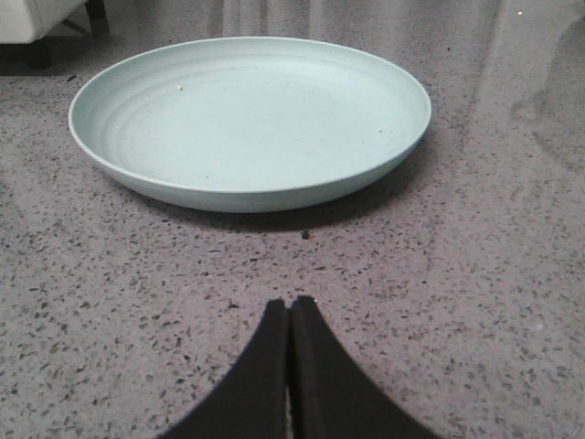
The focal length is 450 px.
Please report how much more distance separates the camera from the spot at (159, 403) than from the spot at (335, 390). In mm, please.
67 millimetres
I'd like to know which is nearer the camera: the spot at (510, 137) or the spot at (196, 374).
The spot at (196, 374)
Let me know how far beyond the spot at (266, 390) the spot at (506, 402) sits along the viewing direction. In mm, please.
69 millimetres
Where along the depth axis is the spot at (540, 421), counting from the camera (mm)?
137 millimetres
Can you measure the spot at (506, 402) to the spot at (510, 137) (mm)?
185 millimetres
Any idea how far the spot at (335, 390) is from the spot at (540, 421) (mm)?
100 millimetres
